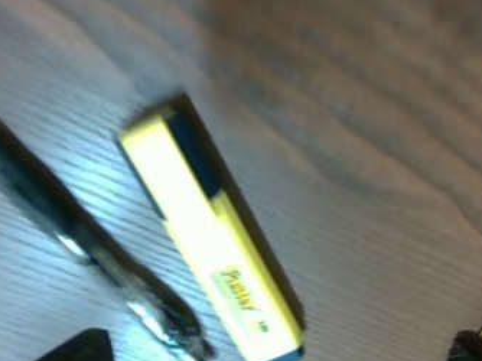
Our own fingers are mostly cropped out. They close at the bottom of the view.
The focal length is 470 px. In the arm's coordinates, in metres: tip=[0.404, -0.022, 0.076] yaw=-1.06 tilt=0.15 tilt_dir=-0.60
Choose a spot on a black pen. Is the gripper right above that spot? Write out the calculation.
Black pen: pixel (2, 155)
Going straight down, the gripper lands at: (242, 189)
Gap right in the picture ≈ -0.081 m
Gap up in the picture ≈ 0.018 m
Picture right, in the arm's axes = (cos(yaw), sin(yaw)) = (cos(-1.06), sin(-1.06)) = (0.489, -0.872)
Picture up, in the arm's axes = (-sin(yaw), cos(yaw)) = (0.872, 0.489)
Move = gap right * picture right + gap up * picture up = -0.081 * (0.489, -0.872) + 0.018 * (0.872, 0.489) = (-0.024, 0.079) m
New position = tip + move = (0.404, -0.022) + (-0.024, 0.079) = (0.380, 0.057) m
Length of the move = sqrt((-0.024)^2 + 0.079^2) = 0.083 m
Lined up (within 0.02 m)? 0.083 >= 0.02, so no
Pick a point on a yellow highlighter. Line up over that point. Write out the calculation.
Yellow highlighter: pixel (178, 168)
Going straight down, the gripper lands at: (242, 189)
Gap right in the picture ≈ -0.022 m
Gap up in the picture ≈ 0.014 m
Picture right, in the arm's axes = (cos(yaw), sin(yaw)) = (cos(-1.06), sin(-1.06)) = (0.489, -0.872)
Picture up, in the arm's axes = (-sin(yaw), cos(yaw)) = (0.872, 0.489)
Move = gap right * picture right + gap up * picture up = -0.022 * (0.489, -0.872) + 0.014 * (0.872, 0.489) = (0.001, 0.026) m
New position = tip + move = (0.404, -0.022) + (0.001, 0.026) = (0.405, 0.004) m
Length of the move = sqrt(0.001^2 + 0.026^2) = 0.026 m
Lined up already (within 0.02 m)? 0.026 >= 0.02, so no
